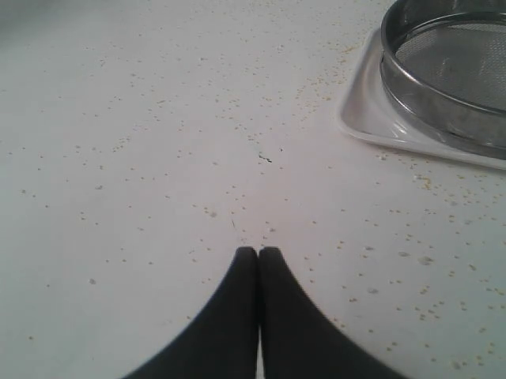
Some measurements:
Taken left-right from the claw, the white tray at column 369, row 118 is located 10.2 centimeters to the right.
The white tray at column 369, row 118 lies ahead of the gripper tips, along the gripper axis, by 23.7 centimeters.
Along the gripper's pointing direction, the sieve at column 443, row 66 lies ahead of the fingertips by 27.5 centimeters.
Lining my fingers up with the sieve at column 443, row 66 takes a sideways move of 17.6 centimeters to the right.
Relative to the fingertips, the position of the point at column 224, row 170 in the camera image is higher.
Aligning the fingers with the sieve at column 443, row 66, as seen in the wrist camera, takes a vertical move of 3.6 centimeters up.
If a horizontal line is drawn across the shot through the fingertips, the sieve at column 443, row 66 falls above it.
